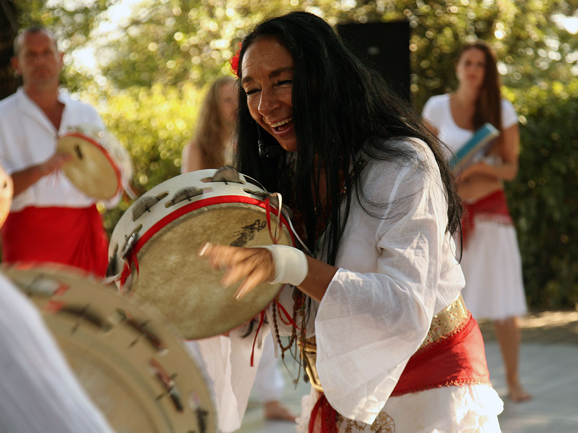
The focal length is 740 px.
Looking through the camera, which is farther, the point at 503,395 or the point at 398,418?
the point at 503,395

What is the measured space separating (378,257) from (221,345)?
61cm

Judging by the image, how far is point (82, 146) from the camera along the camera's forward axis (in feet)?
11.6

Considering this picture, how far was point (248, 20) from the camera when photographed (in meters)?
13.0

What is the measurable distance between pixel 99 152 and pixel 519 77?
12.2 m

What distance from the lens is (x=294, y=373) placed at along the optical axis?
5.72 metres

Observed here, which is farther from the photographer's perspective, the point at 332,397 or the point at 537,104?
the point at 537,104

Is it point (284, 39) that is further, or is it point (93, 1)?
point (93, 1)

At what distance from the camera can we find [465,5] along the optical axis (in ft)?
35.7

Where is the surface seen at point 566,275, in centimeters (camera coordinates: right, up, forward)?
(280, -60, 747)

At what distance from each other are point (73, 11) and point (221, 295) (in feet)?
44.2

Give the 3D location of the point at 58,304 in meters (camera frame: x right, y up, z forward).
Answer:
(-0.26, -0.10, 0.82)

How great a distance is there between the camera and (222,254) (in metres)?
1.34

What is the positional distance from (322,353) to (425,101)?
371 inches

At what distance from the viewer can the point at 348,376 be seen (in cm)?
160

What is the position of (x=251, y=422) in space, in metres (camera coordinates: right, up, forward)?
(-0.21, -1.17, 4.16)

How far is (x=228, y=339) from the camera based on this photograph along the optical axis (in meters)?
2.03

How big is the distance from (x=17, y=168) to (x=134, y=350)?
3298 millimetres

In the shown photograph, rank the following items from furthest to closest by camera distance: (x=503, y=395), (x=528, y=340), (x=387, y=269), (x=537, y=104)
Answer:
(x=537, y=104)
(x=528, y=340)
(x=503, y=395)
(x=387, y=269)

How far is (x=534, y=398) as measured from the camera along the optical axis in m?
4.49

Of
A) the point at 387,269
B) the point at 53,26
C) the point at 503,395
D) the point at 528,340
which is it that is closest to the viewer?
the point at 387,269

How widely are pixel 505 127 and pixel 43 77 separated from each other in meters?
2.75

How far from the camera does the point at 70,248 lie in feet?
12.7
